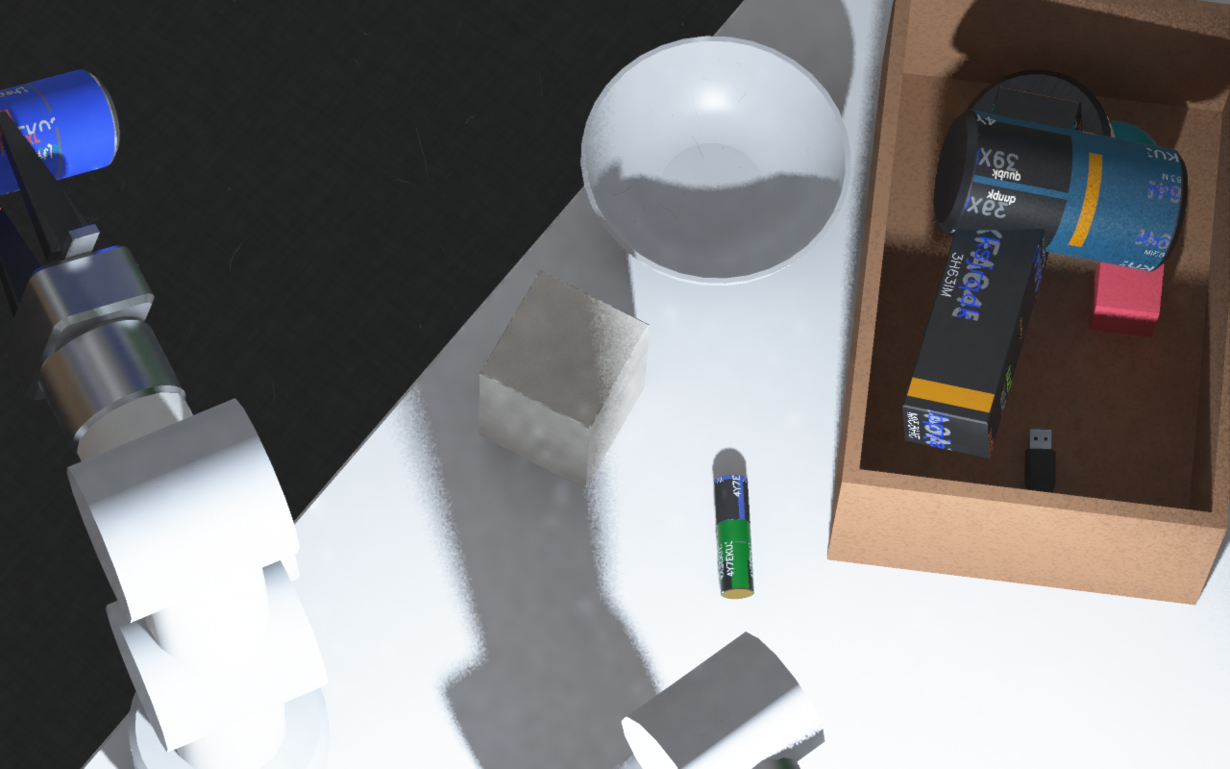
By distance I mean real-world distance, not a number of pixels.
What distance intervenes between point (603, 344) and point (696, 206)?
157 millimetres

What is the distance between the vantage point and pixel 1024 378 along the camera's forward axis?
277.3 cm

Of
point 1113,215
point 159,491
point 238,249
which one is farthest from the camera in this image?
point 238,249

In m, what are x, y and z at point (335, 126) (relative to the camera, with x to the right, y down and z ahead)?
(-0.197, -0.182, 3.585)

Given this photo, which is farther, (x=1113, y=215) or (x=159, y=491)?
(x=1113, y=215)

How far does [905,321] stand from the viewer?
9.131ft

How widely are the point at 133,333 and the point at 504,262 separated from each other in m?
0.975

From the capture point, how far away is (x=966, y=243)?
266.1cm

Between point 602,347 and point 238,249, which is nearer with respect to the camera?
point 602,347

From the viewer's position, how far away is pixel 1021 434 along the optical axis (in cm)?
276.0

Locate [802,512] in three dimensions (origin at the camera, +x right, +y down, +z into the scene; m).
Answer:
(0.102, 0.069, 2.744)

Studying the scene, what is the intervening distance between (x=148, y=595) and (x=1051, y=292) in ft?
2.063

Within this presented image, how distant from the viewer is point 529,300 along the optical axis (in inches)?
105.71

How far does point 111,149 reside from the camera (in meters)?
2.674

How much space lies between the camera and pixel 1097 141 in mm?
2673

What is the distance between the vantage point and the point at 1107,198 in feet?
8.722

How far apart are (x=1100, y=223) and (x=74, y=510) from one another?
1039mm
